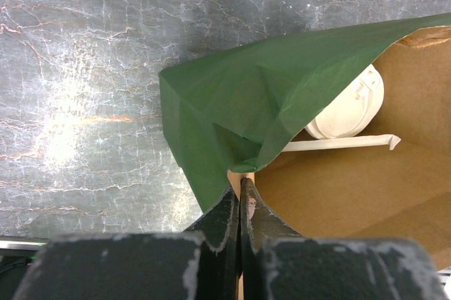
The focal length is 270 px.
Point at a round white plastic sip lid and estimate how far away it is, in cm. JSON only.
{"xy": [346, 117], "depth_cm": 26.9}
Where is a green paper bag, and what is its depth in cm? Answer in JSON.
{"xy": [244, 96], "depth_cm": 15.2}
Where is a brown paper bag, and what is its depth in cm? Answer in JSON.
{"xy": [419, 192], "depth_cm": 22.2}
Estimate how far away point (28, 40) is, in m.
0.257
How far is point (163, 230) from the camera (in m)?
0.370
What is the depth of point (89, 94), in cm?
28.9
